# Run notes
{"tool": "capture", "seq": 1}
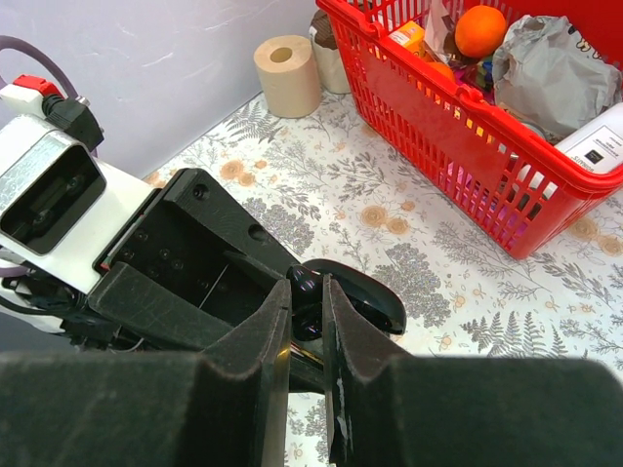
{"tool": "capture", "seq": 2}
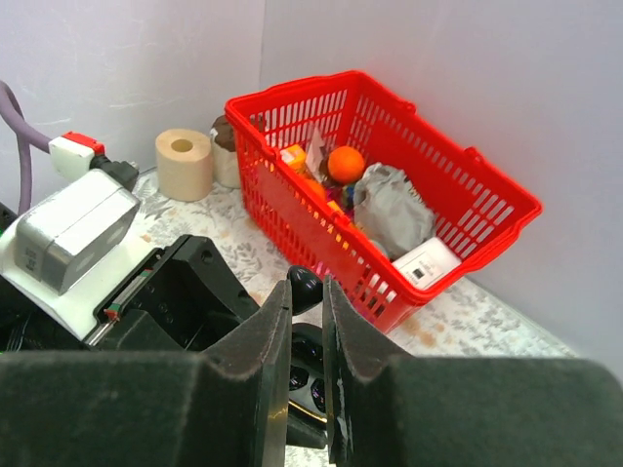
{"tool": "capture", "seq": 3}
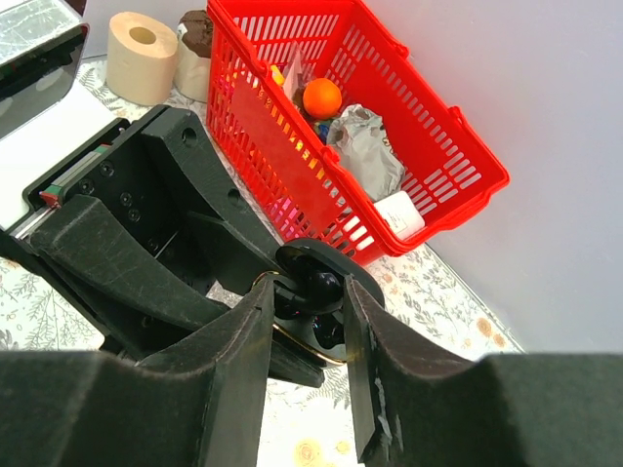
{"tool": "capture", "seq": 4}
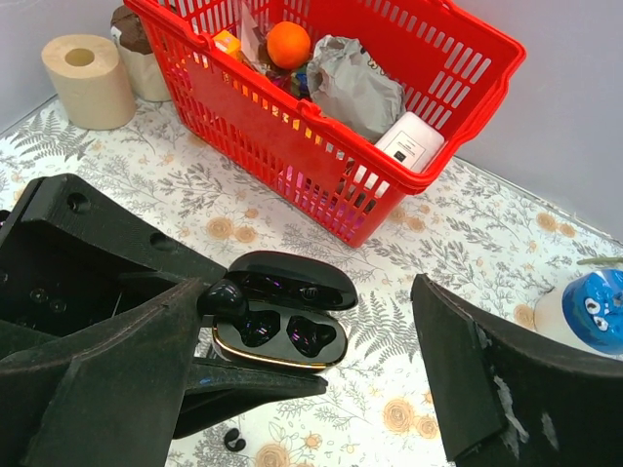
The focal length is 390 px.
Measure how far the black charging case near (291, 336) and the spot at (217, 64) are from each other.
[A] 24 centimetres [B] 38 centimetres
B
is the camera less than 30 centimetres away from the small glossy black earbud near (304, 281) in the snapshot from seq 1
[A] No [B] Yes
B
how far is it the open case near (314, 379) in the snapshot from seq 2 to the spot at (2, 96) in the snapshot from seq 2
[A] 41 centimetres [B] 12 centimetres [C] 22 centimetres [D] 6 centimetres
C
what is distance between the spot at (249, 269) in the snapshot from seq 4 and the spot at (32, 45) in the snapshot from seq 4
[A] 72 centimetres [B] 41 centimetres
A
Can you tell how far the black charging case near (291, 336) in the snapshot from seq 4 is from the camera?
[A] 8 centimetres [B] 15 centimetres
B
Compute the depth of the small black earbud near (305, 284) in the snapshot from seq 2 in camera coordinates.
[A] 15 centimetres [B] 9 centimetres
A
